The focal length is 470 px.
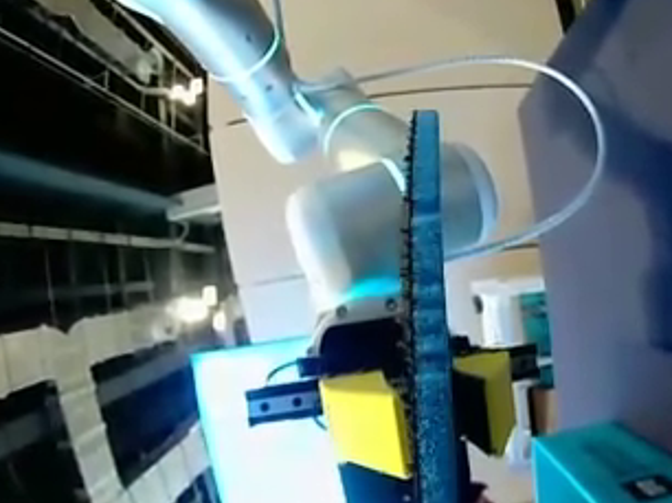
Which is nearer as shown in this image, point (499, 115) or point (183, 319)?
point (499, 115)

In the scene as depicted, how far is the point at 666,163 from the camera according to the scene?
1.378ft

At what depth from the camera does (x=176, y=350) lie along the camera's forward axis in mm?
5364

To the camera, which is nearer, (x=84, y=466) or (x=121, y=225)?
(x=84, y=466)

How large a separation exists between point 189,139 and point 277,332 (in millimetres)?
4701

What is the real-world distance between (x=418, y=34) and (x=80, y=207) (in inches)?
142.60

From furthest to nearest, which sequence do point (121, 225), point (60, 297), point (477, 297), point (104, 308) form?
point (121, 225), point (104, 308), point (60, 297), point (477, 297)

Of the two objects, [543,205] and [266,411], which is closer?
[266,411]

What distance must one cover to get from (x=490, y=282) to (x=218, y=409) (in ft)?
4.14

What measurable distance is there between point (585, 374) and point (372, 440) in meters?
0.76

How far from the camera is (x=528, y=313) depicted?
1756 millimetres

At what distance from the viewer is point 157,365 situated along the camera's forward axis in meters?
4.96

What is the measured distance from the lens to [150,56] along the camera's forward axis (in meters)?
5.28

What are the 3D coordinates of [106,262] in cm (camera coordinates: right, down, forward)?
(-243.1, 0.5, 448.5)

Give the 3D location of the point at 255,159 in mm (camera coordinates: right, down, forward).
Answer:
(-400, -452, 2224)

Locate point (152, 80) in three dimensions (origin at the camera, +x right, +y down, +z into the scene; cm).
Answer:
(-241.6, -222.9, 536.2)

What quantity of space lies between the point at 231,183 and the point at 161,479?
12.518 feet

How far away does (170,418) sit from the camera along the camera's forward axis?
194.22 inches

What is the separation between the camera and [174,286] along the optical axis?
5.55m

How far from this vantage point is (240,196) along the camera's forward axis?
2.24m

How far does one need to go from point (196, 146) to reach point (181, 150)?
14.85 inches

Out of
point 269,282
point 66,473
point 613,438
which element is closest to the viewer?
point 613,438

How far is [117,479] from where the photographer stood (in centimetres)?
382.4
